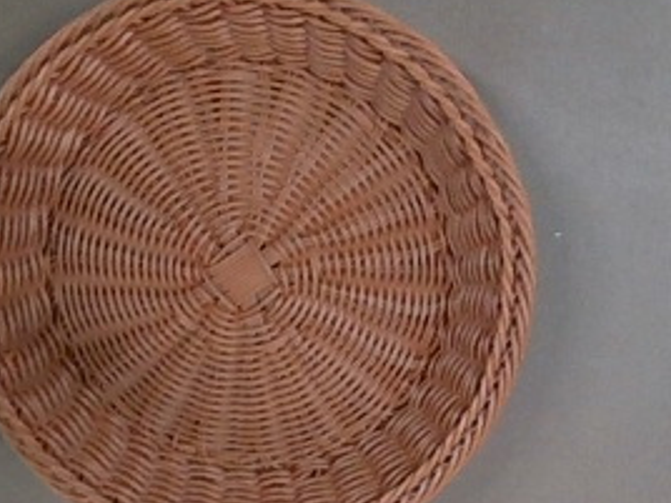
Depth to the spot at <481, 291>, please. I need it in cm. Leave out the unit. 48.9
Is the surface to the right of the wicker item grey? Yes, the surface there is grey.
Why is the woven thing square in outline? It's actually round, not square.
Say the depth of the spot at <296, 346>. I need it in cm. Leave out the unit. 52.2
Tell me the distance between the camera and the spot at <201, 18>. I need it in cm. Leave out the unit. 48.0
How far from the camera would you say the basket seen at <244, 266> is? I need it in cm. Leave out the unit. 51.7
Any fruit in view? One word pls No
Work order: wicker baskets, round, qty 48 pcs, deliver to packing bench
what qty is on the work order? 48 pcs
